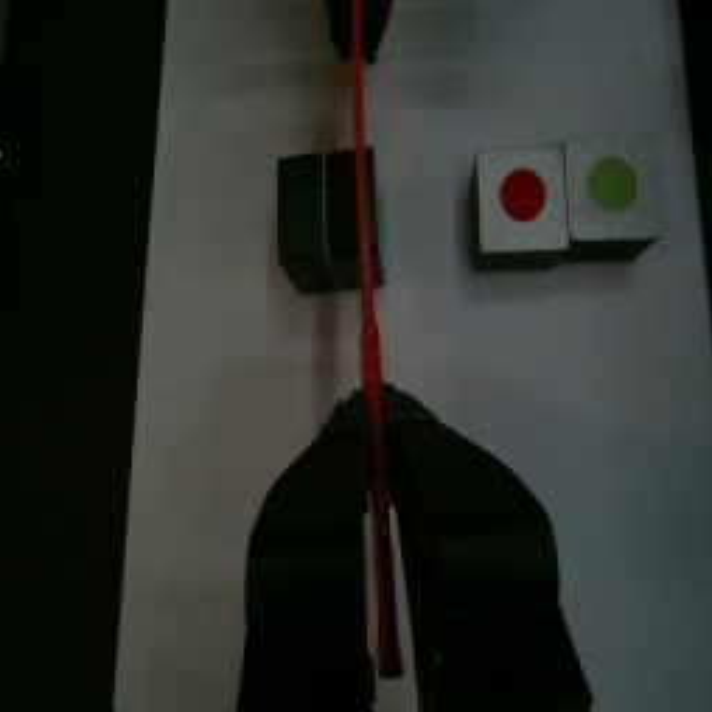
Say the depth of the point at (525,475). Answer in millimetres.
174 millimetres
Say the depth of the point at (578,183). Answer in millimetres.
169 millimetres
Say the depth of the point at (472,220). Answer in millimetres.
192 millimetres
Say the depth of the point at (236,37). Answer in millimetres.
222 millimetres
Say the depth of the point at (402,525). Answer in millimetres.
117 millimetres
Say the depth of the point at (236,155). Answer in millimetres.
212 millimetres
